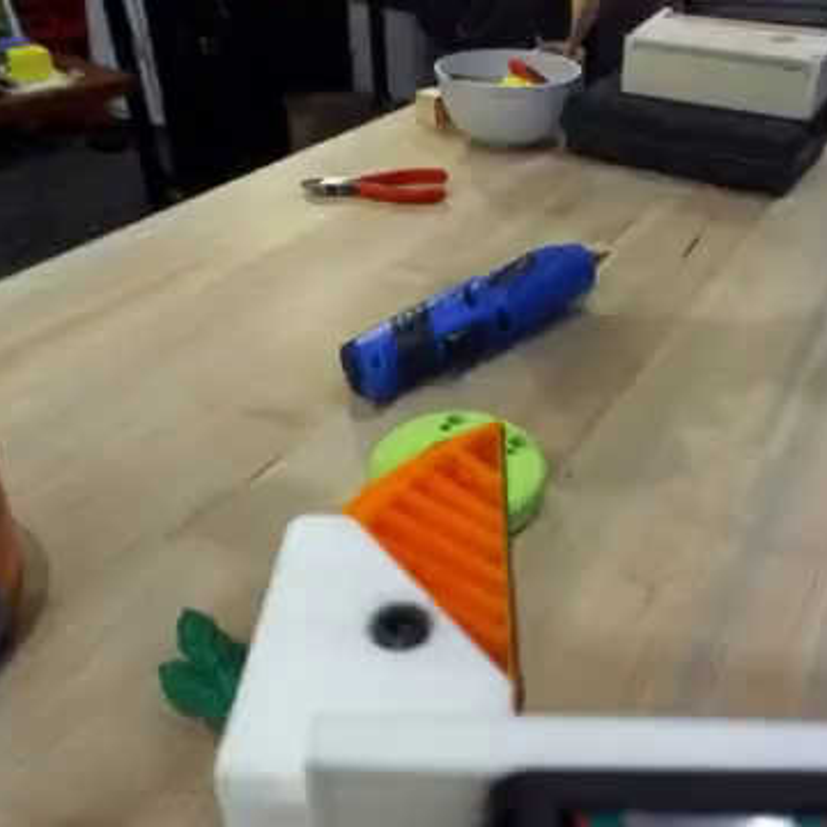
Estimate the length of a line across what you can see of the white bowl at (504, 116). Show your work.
Actual size: about 12.2 cm
Opposite edges: (444, 97), (566, 97)
Apparent size = 566 - 444 = 122 px
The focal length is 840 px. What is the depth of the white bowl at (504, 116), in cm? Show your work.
Distance from the camera = focal length * actual size / apparent size = 840 * 12.2 / 122 = 84.0 cm
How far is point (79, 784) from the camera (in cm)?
30.2
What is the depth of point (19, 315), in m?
0.576
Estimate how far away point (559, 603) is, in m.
0.376
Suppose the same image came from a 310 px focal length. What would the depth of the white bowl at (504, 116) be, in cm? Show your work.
Distance from the camera = focal length * actual size / apparent size = 310 * 12.2 / 122 = 31.0 cm
